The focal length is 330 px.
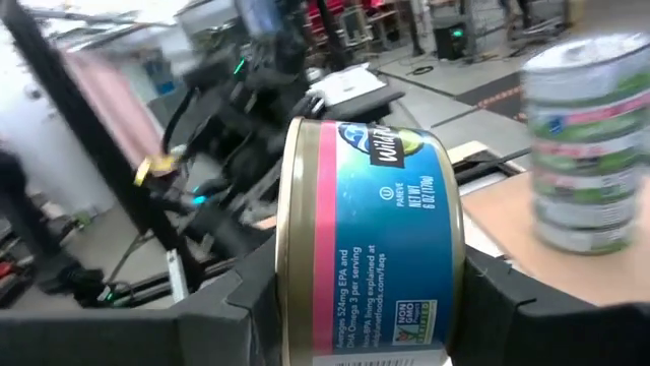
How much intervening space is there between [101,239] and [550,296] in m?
4.326

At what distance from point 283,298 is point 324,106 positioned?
0.240 meters

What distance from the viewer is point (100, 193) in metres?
3.999

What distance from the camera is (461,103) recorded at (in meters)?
3.556

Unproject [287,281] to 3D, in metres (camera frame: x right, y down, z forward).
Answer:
(-0.010, 0.023, 0.079)

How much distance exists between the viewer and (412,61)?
18.631 feet

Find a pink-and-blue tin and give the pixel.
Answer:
(371, 244)

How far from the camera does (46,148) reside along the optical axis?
11.756 ft

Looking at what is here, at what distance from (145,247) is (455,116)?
3.230m

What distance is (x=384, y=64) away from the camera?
5836 millimetres

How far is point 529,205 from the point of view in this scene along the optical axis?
1.313ft

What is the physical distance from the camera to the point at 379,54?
242.07 inches

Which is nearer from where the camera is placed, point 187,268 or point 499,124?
point 187,268

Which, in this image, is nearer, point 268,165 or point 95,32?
point 268,165

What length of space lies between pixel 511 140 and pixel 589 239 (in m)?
2.556

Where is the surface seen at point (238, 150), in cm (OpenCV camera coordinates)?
(-8.3, -3.2, 29.8)

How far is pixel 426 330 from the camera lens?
0.083m

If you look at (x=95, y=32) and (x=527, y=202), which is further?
(x=95, y=32)
